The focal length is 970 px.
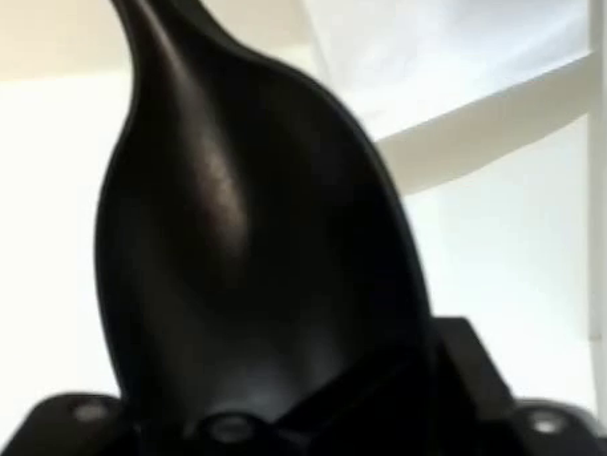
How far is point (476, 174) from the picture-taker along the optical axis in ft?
1.519

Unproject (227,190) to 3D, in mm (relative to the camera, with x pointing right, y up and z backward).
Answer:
(-13, 6, -168)

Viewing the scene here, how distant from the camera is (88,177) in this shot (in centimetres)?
45.6

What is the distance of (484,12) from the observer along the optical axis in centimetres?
42.7

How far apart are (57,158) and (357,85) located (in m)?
0.142

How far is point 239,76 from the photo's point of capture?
6.57 inches

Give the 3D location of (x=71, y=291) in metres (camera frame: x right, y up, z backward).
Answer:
(-0.114, -0.031, -0.471)

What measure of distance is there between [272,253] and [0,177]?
31.4cm

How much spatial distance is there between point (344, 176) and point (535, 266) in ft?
1.094

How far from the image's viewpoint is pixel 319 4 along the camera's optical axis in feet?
1.391

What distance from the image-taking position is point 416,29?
1.405ft

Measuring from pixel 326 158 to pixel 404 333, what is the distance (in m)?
0.032

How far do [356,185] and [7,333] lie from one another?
0.348m

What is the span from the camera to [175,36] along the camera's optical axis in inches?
6.53

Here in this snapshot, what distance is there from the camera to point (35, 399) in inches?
19.08

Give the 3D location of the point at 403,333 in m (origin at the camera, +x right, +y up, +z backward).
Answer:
(0.016, -0.018, -0.162)

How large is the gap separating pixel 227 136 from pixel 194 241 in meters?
0.019

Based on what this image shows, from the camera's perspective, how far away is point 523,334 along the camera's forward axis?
493 millimetres
